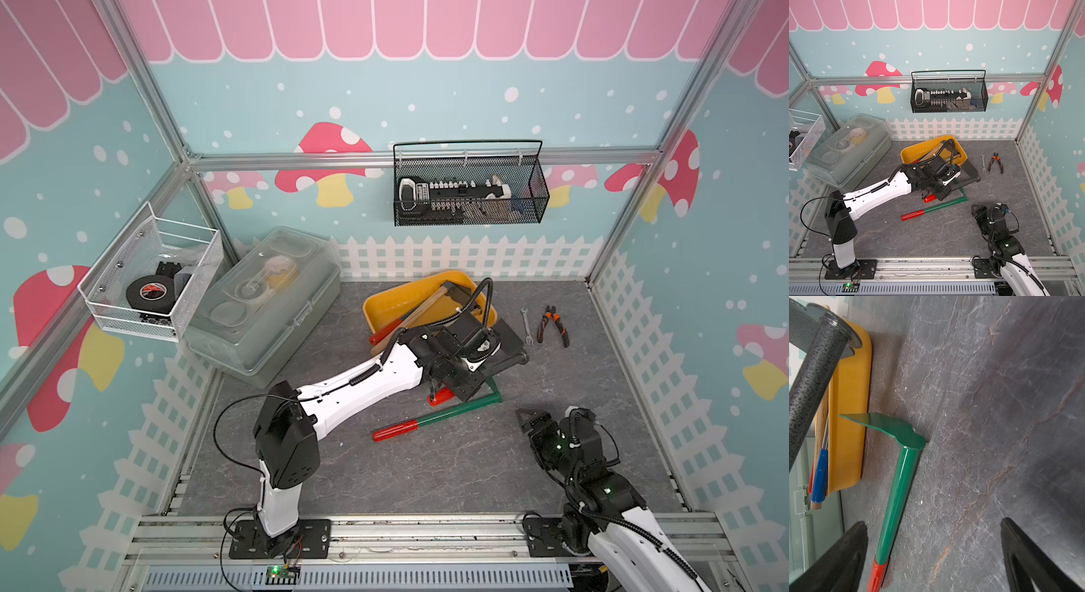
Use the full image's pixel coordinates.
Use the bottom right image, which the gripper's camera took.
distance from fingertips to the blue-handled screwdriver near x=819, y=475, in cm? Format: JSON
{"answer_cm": 34.5}
